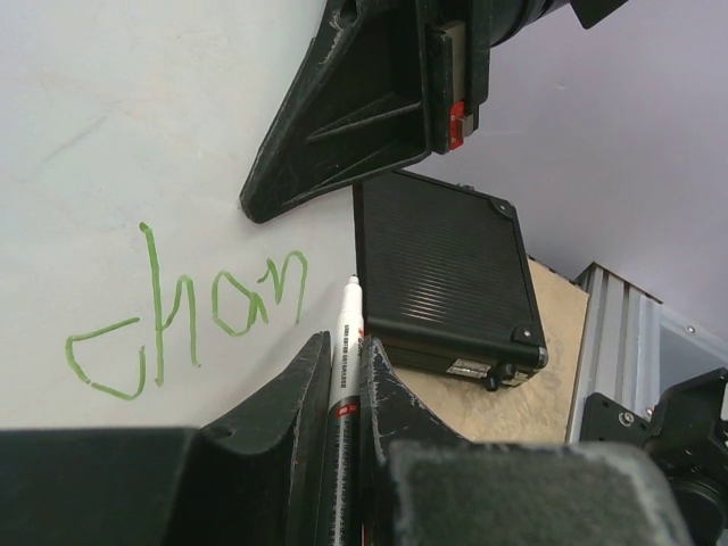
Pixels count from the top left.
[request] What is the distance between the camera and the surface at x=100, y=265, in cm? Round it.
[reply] 15
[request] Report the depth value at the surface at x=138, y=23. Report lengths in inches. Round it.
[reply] 5
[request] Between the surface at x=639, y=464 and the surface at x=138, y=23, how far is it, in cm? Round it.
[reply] 15
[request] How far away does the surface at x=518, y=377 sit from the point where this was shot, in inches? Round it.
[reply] 15
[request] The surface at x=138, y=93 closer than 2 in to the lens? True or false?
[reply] False
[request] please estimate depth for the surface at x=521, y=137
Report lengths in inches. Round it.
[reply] 20
